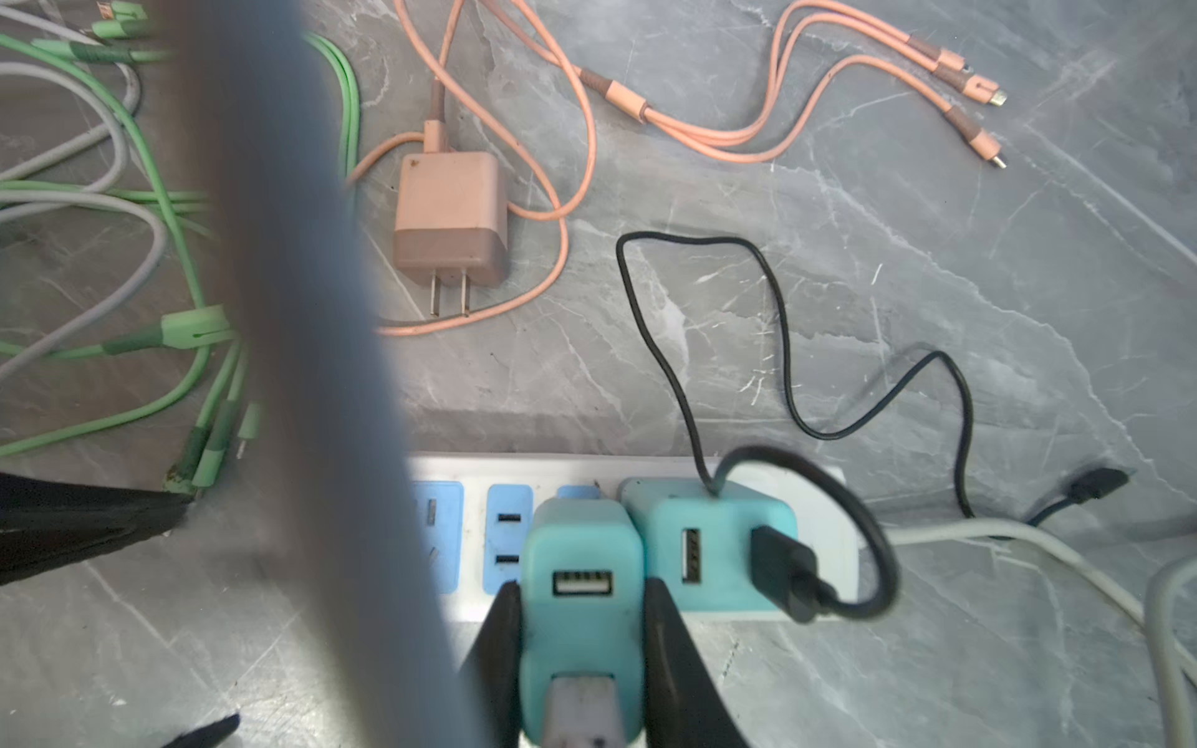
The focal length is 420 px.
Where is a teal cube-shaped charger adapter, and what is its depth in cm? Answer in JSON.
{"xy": [582, 551], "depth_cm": 8.7}
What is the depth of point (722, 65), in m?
0.221
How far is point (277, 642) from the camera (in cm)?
16.0
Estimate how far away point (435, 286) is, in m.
0.174
